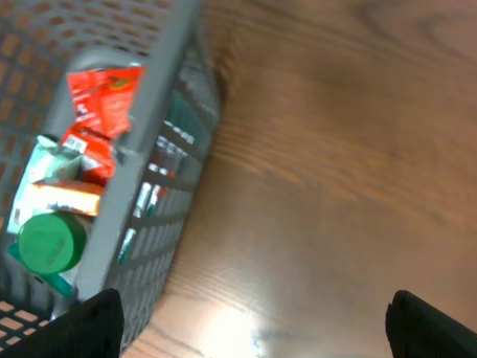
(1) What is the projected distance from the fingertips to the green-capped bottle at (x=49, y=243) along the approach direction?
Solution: It's 22.0 centimeters.
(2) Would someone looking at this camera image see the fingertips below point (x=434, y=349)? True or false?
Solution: False.
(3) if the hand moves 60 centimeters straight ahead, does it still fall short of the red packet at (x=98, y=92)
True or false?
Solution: False
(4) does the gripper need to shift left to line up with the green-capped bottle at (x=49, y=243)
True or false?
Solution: True
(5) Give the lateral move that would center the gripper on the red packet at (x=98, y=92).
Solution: About 19.5 centimeters left.
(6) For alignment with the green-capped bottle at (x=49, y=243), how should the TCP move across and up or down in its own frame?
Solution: You'd move 21.2 centimeters left and 13.4 centimeters down.
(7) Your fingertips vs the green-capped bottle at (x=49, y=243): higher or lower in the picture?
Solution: The fingertips are lower in the picture.
